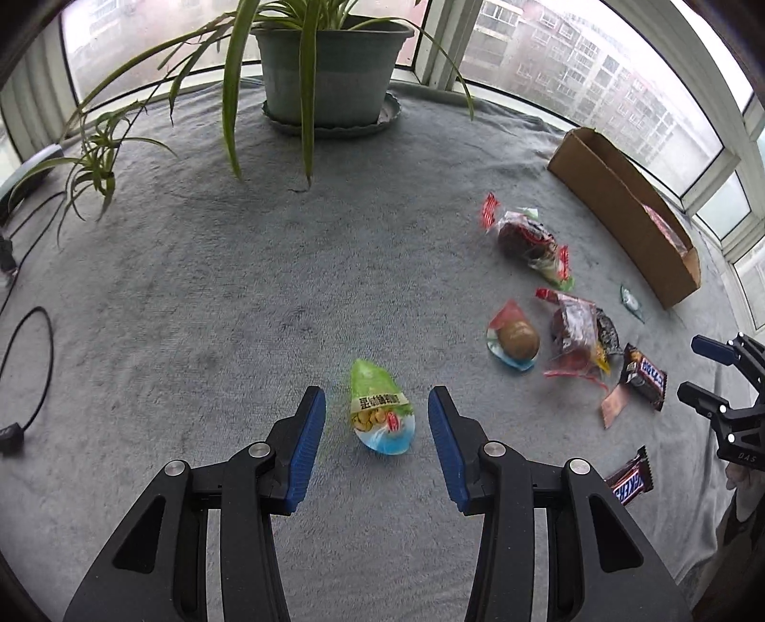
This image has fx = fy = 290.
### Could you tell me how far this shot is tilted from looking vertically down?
About 28°

